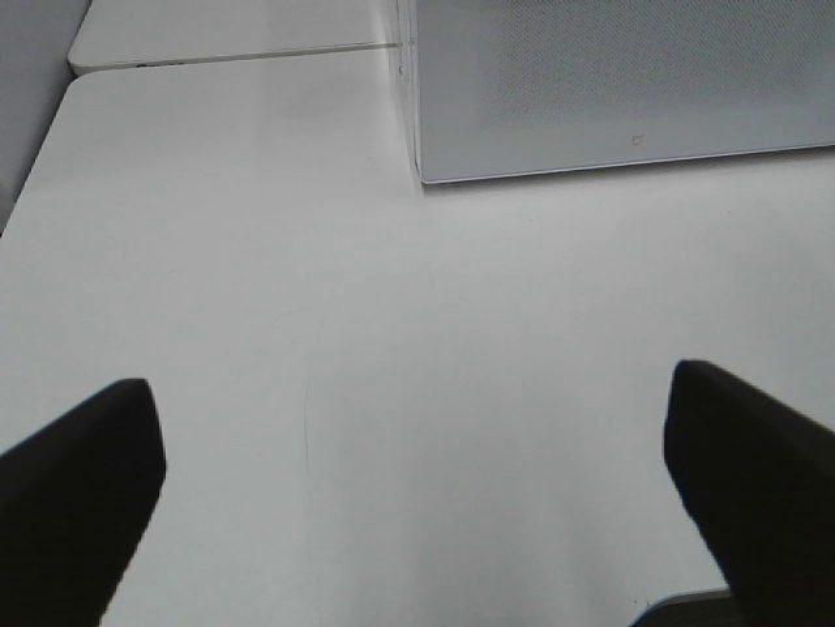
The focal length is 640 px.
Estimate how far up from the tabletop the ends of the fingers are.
I'd estimate 24.3 cm.

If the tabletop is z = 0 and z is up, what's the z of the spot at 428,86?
It's 10.4 cm up.

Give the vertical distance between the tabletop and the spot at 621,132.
Its height is 4.6 cm.

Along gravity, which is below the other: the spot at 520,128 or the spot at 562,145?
The spot at 562,145 is lower.

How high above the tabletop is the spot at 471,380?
Its height is 0.0 cm.

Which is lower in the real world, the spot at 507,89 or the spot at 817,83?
It's the spot at 817,83.

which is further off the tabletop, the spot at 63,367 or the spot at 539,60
It's the spot at 539,60.

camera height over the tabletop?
The camera is at 35.5 cm.

